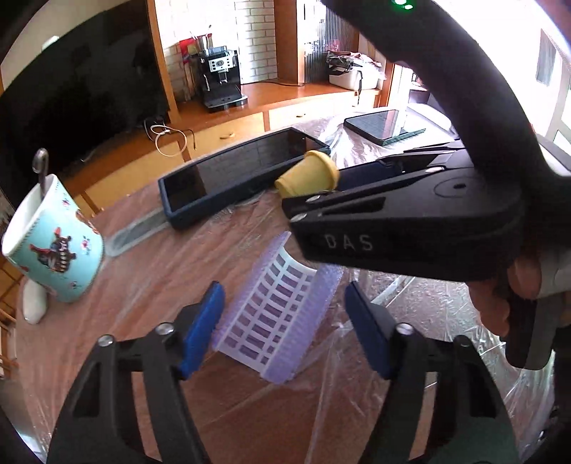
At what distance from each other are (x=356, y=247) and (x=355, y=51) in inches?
73.55

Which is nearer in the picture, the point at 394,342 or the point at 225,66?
the point at 394,342

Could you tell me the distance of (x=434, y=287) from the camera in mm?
123

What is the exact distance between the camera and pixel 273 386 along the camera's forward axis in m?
0.095

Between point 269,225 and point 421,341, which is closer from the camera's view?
point 421,341

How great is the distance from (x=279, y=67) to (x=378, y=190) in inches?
67.15

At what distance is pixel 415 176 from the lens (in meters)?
0.071

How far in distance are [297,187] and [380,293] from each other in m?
0.092

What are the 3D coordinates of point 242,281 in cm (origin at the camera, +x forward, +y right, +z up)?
(13.3, -2.5, -3.0)

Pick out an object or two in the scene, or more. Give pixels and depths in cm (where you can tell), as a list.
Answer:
- lilac hair roller (277, 314)
- bench (150, 286): 13.0 cm

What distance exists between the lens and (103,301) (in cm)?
12.0

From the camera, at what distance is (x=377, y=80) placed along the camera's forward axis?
46.31 inches

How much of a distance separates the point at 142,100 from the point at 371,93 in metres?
1.452

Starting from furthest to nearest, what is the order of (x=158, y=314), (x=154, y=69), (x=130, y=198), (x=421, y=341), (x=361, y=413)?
(x=154, y=69) > (x=130, y=198) > (x=158, y=314) > (x=361, y=413) > (x=421, y=341)

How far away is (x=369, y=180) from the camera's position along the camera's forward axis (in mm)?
153

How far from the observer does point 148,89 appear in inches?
29.95

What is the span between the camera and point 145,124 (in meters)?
0.822

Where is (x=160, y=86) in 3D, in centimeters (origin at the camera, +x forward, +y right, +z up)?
(78.8, -61.0, 72.7)
